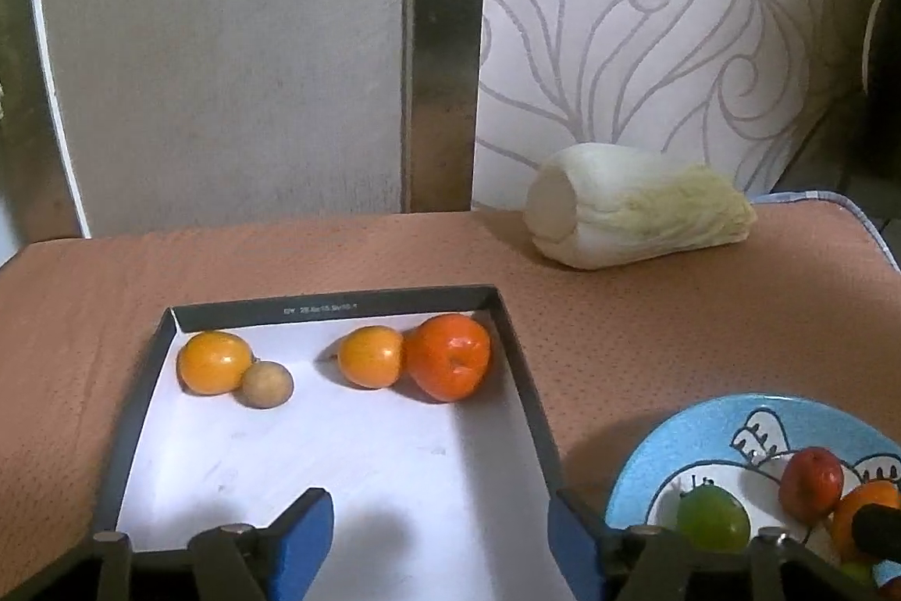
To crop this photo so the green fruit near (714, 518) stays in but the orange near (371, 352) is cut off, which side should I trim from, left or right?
Left.

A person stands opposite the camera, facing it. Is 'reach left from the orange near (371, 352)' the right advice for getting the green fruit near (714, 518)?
Yes.

